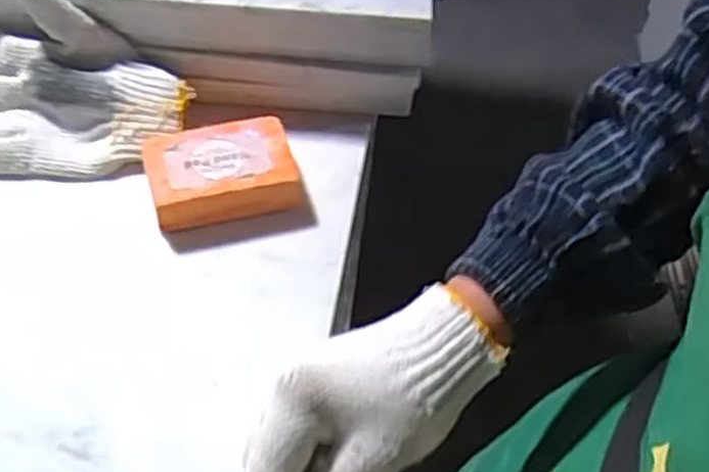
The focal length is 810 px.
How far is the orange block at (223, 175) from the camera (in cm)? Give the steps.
Edge pixels: (149, 190), (296, 162)
Real size ≈ 9.7 cm
Size in the image = √((296 − 149)² + (190 − 162)²) = 150 px
Depth = focal length × real size ÷ size in the image = 810 × 9.7 ÷ 150 = 52.4 cm
